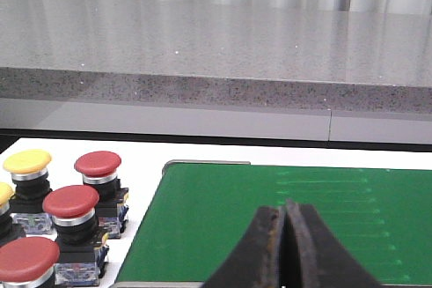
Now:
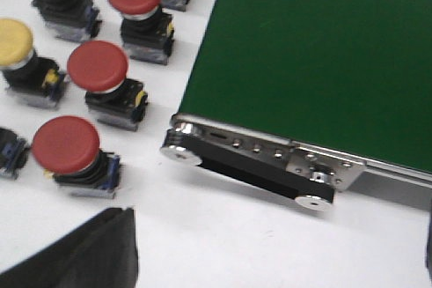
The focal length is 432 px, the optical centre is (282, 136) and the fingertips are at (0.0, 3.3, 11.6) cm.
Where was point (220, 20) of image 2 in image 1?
[155, 211]
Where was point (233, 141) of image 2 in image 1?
out of view
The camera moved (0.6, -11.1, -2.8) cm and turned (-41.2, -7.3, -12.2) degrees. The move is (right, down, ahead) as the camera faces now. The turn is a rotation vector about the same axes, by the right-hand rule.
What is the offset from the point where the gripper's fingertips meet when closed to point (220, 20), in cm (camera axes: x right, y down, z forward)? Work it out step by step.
In image 1: (155, 211)
Lens distortion: small
With the camera's turn undone = (155, 211) rotated by (41.2, 7.3, 12.2) degrees = (221, -151)
Parallax in y = -151 - 20 = -171 px
Pixels from centre = -151 - 136 = -287 px
Depth = (focal length · move down - pixels from centre · move ahead) / parallax = (432 · (-11.1) - (-287) · (-2.8)) / (-171) = (-4795.2 - 803.6) / (-171) = -5598.8 / (-171) = 32.7 cm
Right of the camera = (x - centre x) · depth / focal length = (220 - 282) · 32.7 / 432 = -4.7 cm
Down from the camera = (y - centre y) · depth / focal length = (20 - 136) · 32.7 / 432 = -8.8 cm
From the fingertips = (right, down, depth) - fingertips = (-4.7, -8.8, 32.7) - (0.0, 3.3, 11.6) = (-4.7, -12.1, 21.1) cm
Between the fingers? no
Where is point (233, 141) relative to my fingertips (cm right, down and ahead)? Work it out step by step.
In image 1: out of view, so can't triangulate
Depth ≈ 29.3 cm
Right of the camera = (x - centre x) · depth / focal length = (233 - 282) · 29.3 / 432 = -3.3 cm
Down from the camera = (y - centre y) · depth / focal length = (141 - 136) · 29.3 / 432 = 0.3 cm
From the fingertips = (right, down, depth) - fingertips = (-3.3, 0.3, 29.3) - (0.0, 3.3, 11.6) = (-3.3, -3.0, 17.7) cm
Between the fingers? no
